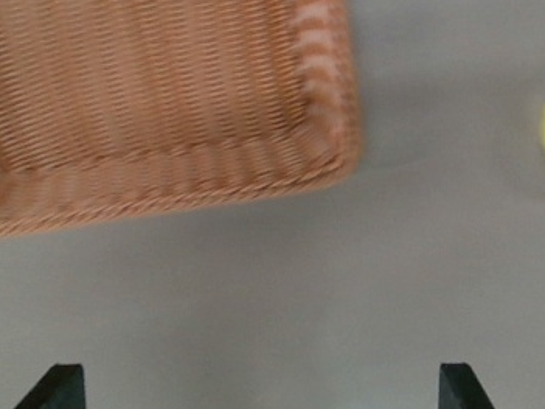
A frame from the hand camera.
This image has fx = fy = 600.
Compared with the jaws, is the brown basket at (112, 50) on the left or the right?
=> The brown basket at (112, 50)? left.
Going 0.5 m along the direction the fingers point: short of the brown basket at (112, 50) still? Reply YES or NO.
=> NO
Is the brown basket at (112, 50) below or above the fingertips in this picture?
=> The brown basket at (112, 50) appears above the fingertips in the picture.
